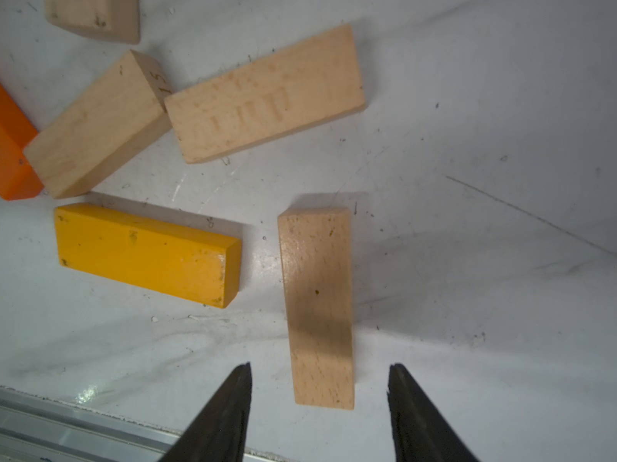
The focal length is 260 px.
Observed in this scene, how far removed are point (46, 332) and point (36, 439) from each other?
9.9 cm

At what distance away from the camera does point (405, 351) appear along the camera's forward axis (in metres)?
0.12

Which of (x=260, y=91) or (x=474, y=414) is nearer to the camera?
(x=260, y=91)

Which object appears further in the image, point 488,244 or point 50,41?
point 50,41

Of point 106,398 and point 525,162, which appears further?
point 106,398

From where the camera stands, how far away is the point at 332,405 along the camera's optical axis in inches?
4.76

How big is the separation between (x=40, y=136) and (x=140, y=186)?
0.04 meters

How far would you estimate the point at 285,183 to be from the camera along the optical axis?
11.5 centimetres

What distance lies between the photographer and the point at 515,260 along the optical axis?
0.10 metres

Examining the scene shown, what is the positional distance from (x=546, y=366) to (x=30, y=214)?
27.1 centimetres

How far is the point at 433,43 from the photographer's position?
0.298ft

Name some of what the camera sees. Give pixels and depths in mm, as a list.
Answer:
- pale block [317,304]: 110 mm

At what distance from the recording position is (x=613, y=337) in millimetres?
101

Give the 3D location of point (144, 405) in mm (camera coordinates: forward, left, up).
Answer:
(170, 104, -104)

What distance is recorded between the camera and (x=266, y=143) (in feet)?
0.37

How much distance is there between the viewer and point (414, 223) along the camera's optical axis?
4.22 inches

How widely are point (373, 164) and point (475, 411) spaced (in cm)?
12.1

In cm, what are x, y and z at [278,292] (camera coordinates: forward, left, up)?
(12.9, 1.5, -2.8)
